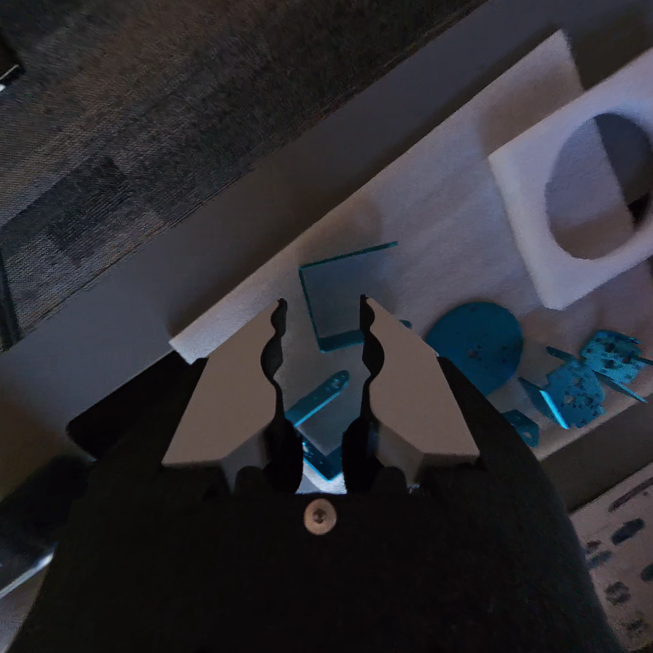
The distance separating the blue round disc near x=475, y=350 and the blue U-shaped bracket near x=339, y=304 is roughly 11 centimeters.
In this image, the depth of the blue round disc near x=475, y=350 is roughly 21 centimeters.
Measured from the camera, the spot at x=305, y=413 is 19 centimeters away.
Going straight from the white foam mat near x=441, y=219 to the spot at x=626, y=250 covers 13 centimeters.
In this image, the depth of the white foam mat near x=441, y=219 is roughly 19 centimeters.
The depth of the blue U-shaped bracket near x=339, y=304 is 19 centimeters.
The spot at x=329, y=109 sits 81 centimeters from the camera.
